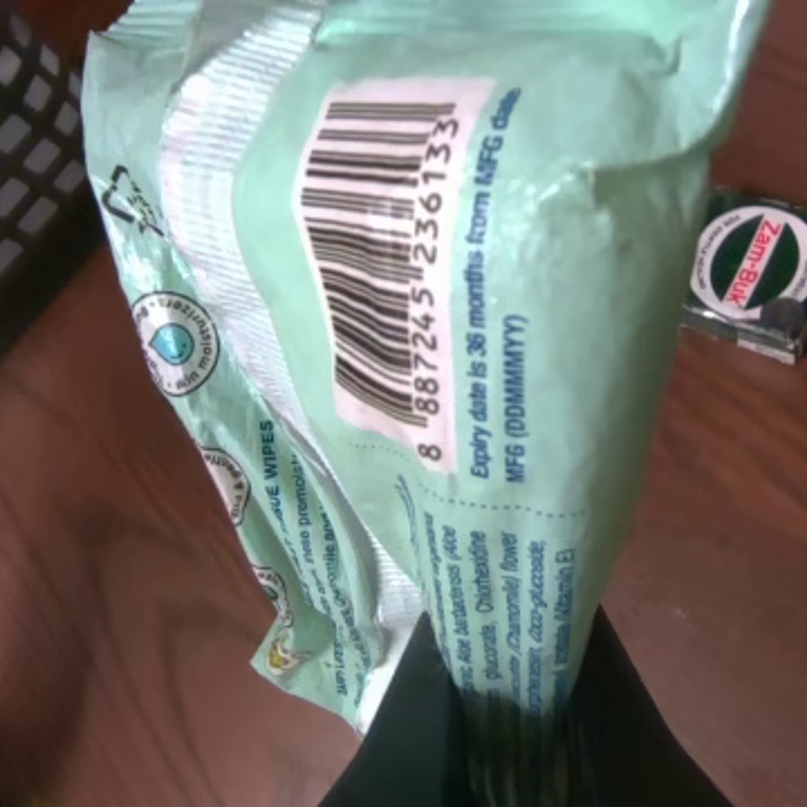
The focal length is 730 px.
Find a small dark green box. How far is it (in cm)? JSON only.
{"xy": [770, 245], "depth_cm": 31.6}
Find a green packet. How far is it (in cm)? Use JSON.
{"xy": [514, 137], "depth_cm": 5.5}
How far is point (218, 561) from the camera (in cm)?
39.5
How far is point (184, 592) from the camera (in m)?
0.397
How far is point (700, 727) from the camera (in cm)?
28.7
